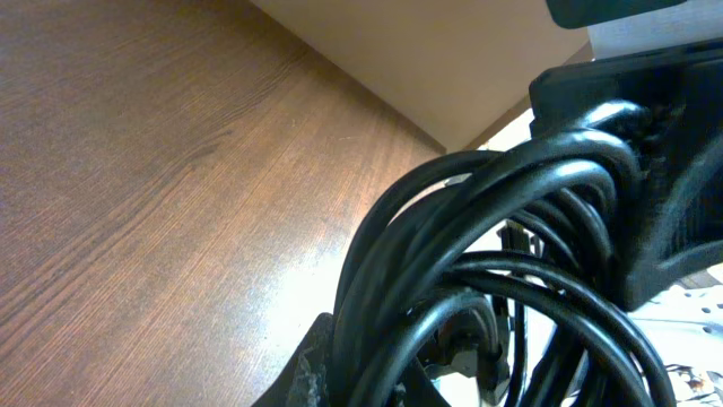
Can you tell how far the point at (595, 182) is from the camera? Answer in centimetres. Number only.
8.7
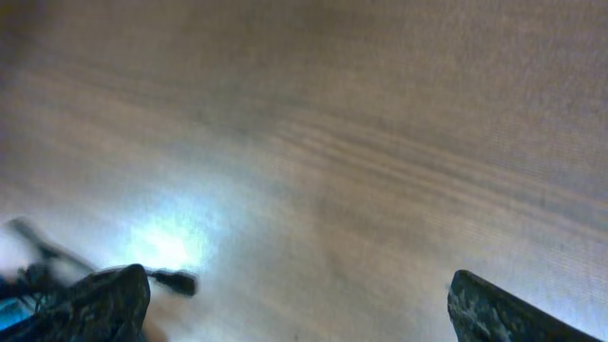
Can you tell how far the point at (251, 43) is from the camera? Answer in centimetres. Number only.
33.6
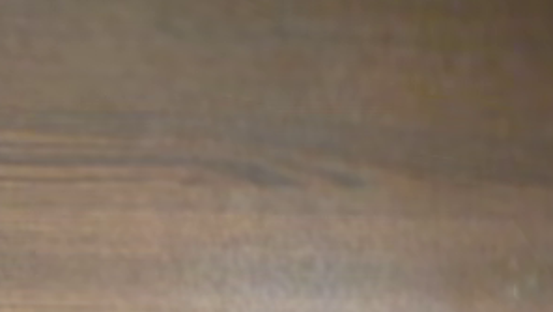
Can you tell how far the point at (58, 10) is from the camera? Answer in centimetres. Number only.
34.7
